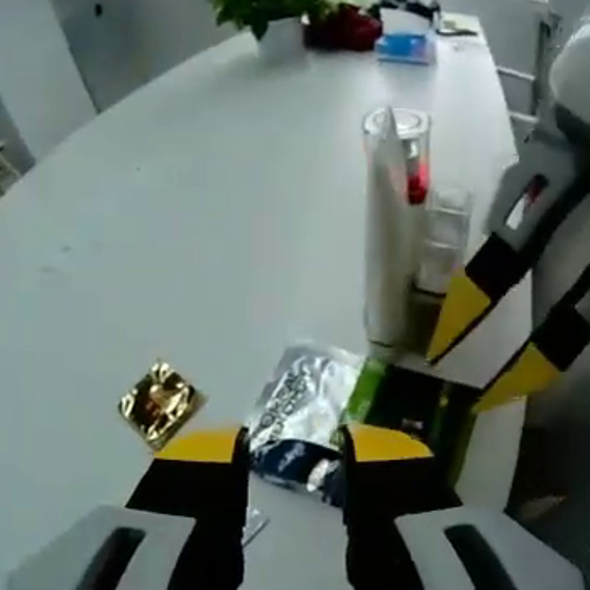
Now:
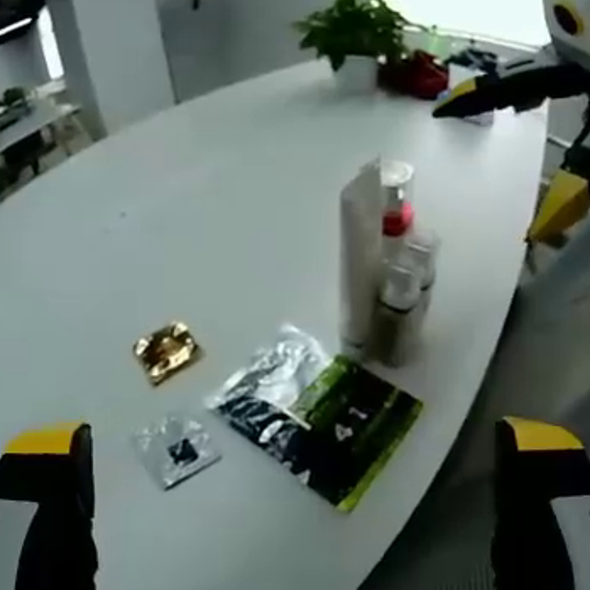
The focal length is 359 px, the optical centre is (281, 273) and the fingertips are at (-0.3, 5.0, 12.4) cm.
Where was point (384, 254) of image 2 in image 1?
[417, 227]
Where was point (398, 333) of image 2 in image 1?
[437, 320]
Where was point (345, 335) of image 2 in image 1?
[375, 335]
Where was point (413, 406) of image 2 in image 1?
[471, 397]
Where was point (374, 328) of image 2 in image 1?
[410, 320]
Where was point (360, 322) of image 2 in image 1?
[395, 315]
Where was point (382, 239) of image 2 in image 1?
[409, 208]
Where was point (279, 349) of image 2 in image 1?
[295, 369]
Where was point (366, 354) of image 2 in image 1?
[398, 352]
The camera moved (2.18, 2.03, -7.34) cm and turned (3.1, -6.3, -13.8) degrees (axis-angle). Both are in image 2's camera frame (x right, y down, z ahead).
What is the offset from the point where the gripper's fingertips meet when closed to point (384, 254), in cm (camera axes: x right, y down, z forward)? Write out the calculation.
Match in image 1: (417, 227)
Lens distortion: small
Without the rotation = (417, 227) rotated by (-3.1, 6.3, 13.8) degrees = (469, 285)
Shift in x = 469 - 384 = 85 px
Pixels from centre = 469 - 281 = 188 px
Depth = (focal length × move right - pixels from centre × move ahead) / shift = (359 × 2.18 - 188 × (-7.34)) / 85 = (782.62 - (-1379.92)) / 85 = 2162.54 / 85 = 25.4 cm
Right of the camera ≈ 7.5 cm
Down from the camera ≈ -1.4 cm
From the fingertips = (right, down, depth) - fingertips = (7.5, -1.4, 25.4) - (-0.3, 5.0, 12.4) = (7.8, -6.4, 13.0) cm
Would the fingertips close on that exact spot? no
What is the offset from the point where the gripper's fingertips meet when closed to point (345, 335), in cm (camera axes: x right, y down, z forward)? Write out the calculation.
Match in image 1: (375, 335)
Lens distortion: small
Without the rotation = (375, 335) rotated by (-3.1, 6.3, 13.8) degrees = (399, 384)
Shift in x = 399 - 345 = 54 px
Pixels from centre = 399 - 281 = 118 px
Depth = (focal length × move right - pixels from centre × move ahead) / shift = (359 × 2.18 - 118 × (-7.34)) / 54 = (782.62 - (-866.12)) / 54 = 1648.74 / 54 = 30.5 cm
Right of the camera ≈ 5.6 cm
Down from the camera ≈ 5.4 cm
From the fingertips = (right, down, depth) - fingertips = (5.6, 5.4, 30.5) - (-0.3, 5.0, 12.4) = (5.9, 0.4, 18.1) cm
Would the fingertips close on that exact spot? no
